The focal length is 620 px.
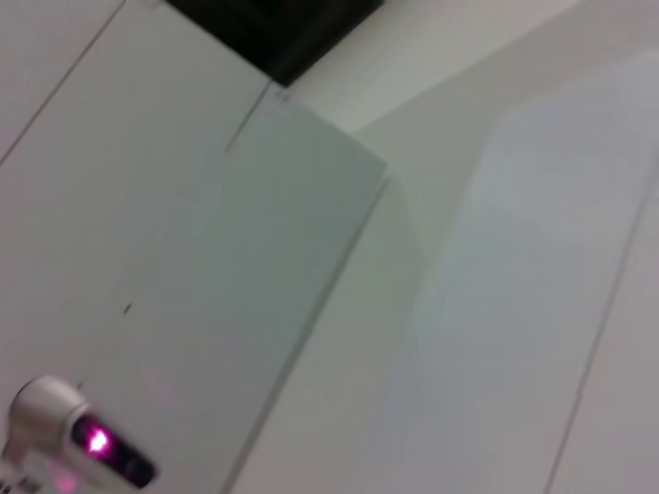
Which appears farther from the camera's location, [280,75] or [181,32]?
[280,75]

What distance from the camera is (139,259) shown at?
1243 millimetres

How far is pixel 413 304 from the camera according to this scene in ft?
3.439

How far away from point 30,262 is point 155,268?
0.734 feet

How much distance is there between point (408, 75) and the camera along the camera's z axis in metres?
1.621

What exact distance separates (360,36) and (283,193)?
107.6 centimetres

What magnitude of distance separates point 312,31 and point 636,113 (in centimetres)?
193.7

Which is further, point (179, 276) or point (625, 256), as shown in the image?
point (179, 276)

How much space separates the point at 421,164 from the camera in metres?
1.300

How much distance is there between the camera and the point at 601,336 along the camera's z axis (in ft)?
2.268

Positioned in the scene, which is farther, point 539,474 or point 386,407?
point 386,407

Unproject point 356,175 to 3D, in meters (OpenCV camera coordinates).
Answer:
(0.047, -0.171, 1.436)

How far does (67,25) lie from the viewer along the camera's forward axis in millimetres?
1231

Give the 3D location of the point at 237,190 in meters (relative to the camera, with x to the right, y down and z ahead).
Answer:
(-0.212, -0.126, 1.332)

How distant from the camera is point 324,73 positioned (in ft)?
7.833

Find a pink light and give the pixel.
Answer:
(92, 442)

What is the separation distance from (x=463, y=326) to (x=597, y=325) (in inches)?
8.89

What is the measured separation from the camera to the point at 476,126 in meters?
1.177
